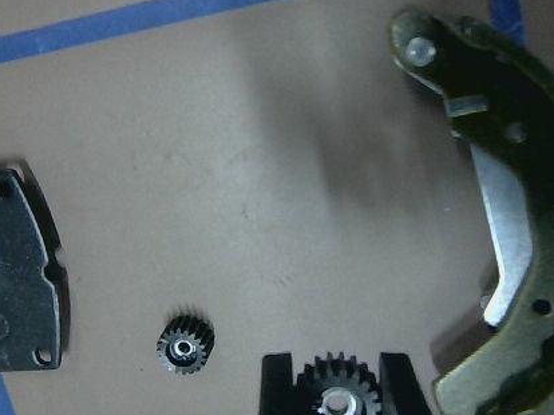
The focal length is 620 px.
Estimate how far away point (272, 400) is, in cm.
13.1
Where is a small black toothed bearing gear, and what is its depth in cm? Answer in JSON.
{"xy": [186, 340], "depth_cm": 25.2}
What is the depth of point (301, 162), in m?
0.235
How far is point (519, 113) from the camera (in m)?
0.201
